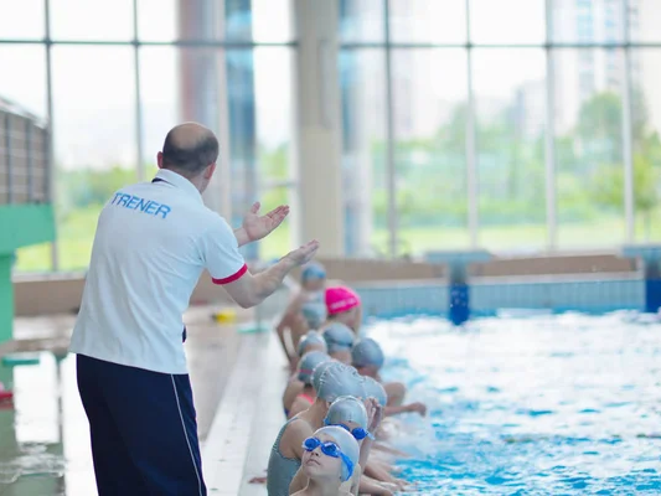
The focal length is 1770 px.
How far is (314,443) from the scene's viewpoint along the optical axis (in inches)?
202

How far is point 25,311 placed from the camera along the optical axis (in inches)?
865

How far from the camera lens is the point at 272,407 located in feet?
32.1

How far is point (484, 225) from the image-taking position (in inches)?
1006

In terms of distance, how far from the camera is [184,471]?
4491 millimetres

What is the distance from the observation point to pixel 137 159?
945 inches

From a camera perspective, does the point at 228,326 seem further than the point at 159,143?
No

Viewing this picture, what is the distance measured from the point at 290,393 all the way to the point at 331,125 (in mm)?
15417

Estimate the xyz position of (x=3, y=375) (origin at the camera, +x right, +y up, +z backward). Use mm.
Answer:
(-2543, -987, -13723)

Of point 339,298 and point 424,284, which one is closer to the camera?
point 339,298

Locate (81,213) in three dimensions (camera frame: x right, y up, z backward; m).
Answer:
(-3.43, 0.47, -24.32)

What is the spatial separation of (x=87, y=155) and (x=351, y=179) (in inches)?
145

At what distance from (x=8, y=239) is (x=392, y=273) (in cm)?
1041

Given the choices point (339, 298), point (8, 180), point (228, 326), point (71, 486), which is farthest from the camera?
point (228, 326)

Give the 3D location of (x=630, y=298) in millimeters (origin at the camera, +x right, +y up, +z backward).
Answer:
(3530, -591, -20821)

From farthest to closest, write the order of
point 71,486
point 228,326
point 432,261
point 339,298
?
1. point 432,261
2. point 228,326
3. point 339,298
4. point 71,486

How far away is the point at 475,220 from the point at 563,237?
132 cm

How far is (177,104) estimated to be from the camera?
2415 cm

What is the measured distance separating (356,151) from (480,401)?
1310 cm

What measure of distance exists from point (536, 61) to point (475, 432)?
51.0 feet

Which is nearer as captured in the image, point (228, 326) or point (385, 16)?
point (228, 326)

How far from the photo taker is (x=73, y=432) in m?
9.88

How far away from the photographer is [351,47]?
80.0 ft
